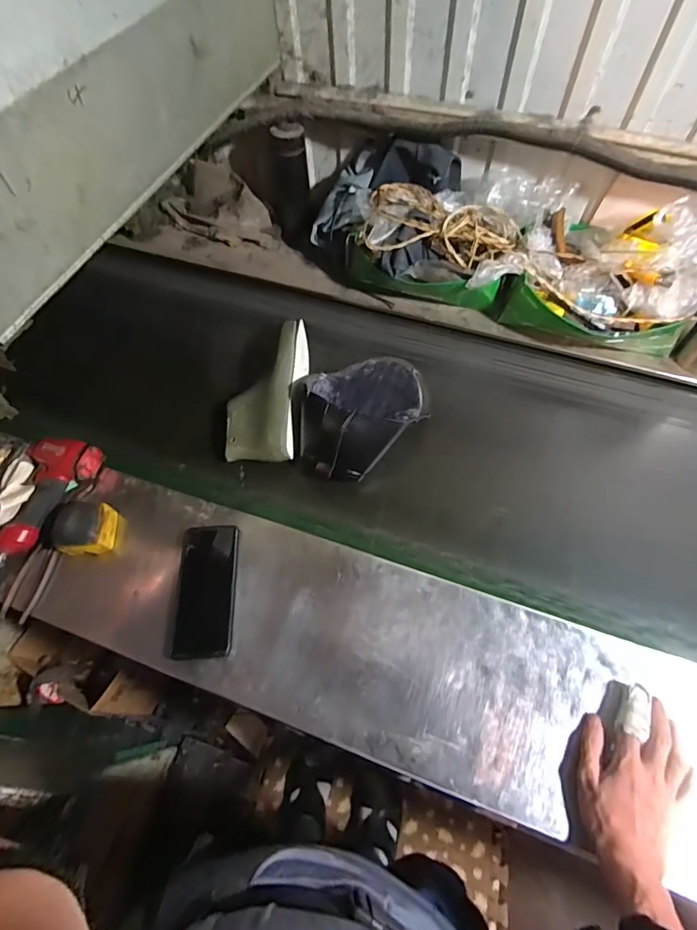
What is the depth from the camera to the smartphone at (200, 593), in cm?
61.0
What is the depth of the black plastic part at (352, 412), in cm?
75.9
